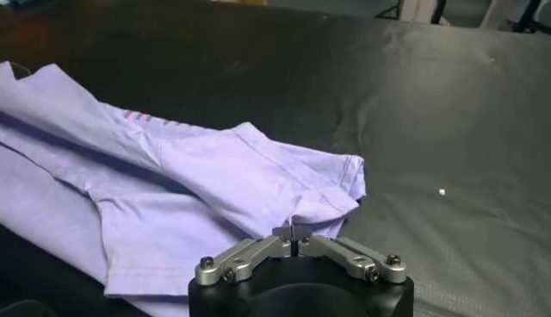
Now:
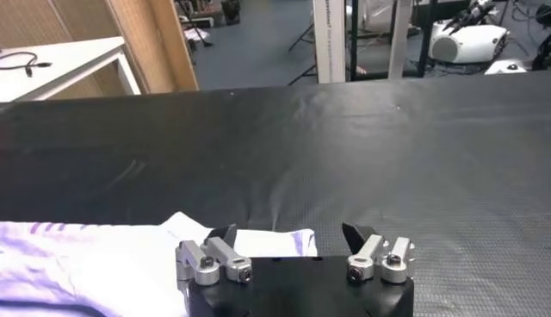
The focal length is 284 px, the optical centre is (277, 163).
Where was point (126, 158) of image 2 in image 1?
[230, 58]
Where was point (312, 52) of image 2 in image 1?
out of view
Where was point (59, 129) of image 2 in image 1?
[166, 23]
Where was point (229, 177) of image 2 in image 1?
[321, 89]
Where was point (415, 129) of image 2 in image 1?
[503, 82]
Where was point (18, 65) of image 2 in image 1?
out of view
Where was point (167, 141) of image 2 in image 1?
[265, 50]
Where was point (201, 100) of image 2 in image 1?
[295, 18]
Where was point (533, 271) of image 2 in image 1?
out of view
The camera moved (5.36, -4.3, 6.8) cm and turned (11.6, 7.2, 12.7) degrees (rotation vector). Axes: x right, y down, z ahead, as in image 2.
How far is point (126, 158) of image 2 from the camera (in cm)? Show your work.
Match in image 1: (230, 58)
Lens distortion: small
With the camera's turn undone = (230, 58) rotated by (-11.6, -7.2, -12.7) degrees = (180, 133)
Disparity in x = 180 - 126 = 54 px
Pixels from centre = 180 - 277 = -97 px
Depth = (focal length * move right - pixels from centre * move ahead) / disparity = (284 * 5.36 - (-97) * 6.8) / 54 = (1522.24 - (-659.6)) / 54 = 2181.84 / 54 = 40.4 cm
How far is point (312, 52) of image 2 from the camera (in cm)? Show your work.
Match in image 1: out of view, so can't triangulate
Depth ≈ 310.2 cm
